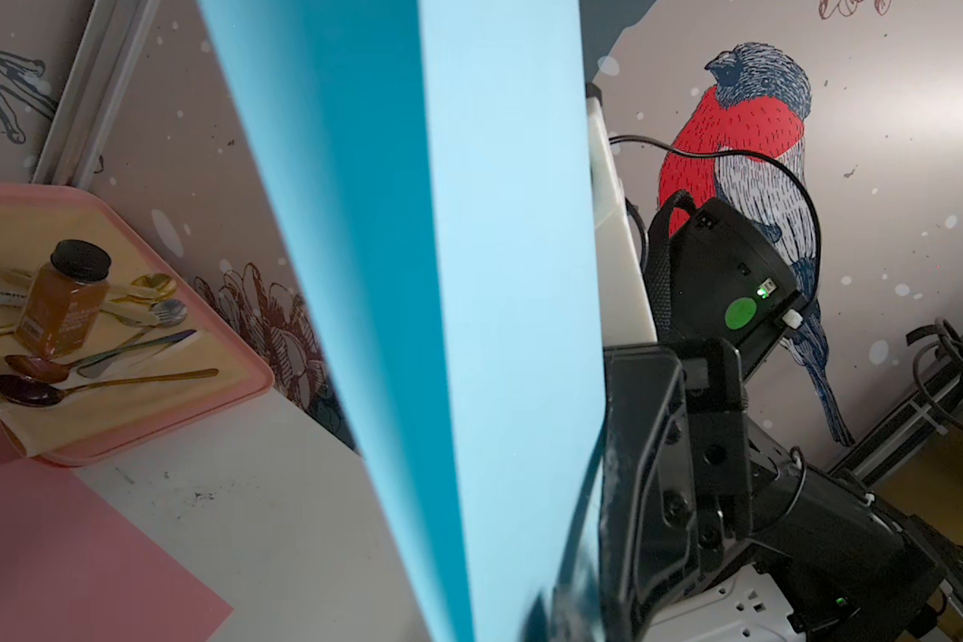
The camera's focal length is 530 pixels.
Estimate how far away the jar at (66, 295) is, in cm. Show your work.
Real span ≈ 11.3 cm
Edges: (37, 355), (91, 244)
Span in the image = √((91 - 37)² + (355 - 244)²) = 123 px
Depth = focal length × real span / span in the image = 530 × 11.3 / 123 = 48.7 cm
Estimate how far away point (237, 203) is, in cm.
69.8
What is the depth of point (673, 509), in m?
0.15
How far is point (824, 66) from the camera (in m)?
0.56
